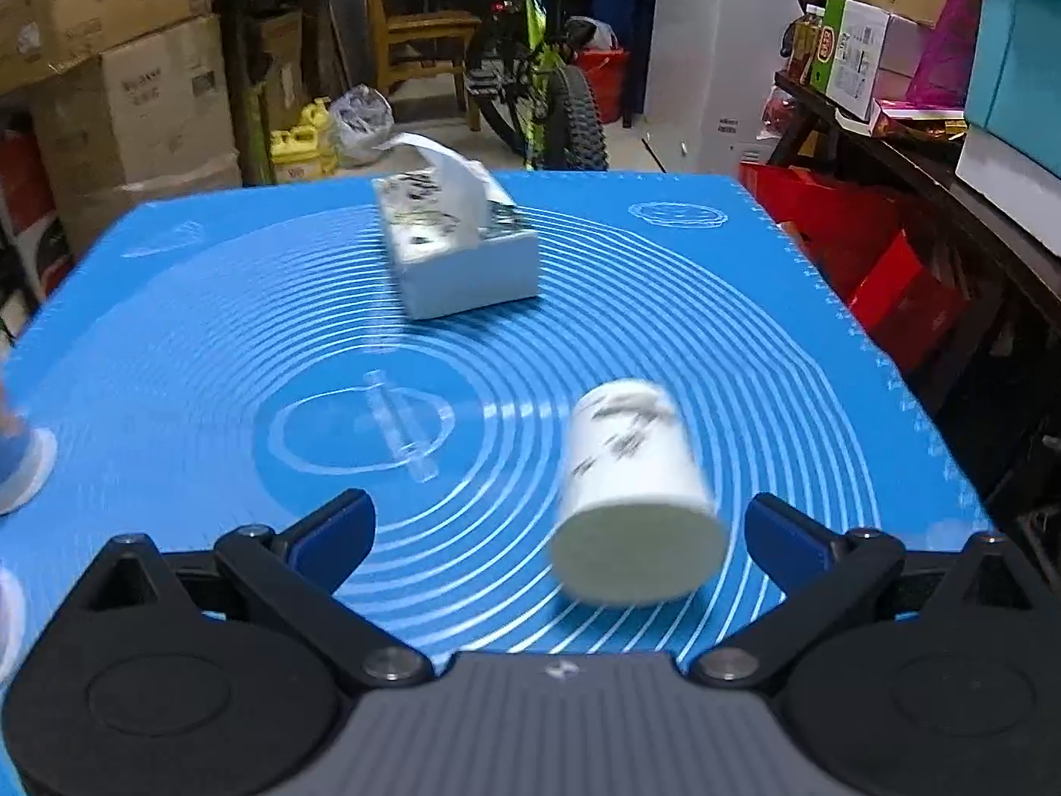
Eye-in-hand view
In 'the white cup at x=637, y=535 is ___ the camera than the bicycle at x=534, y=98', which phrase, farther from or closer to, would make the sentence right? Closer to.
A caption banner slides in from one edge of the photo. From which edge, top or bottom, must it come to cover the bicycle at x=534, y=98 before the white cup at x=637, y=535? Top.
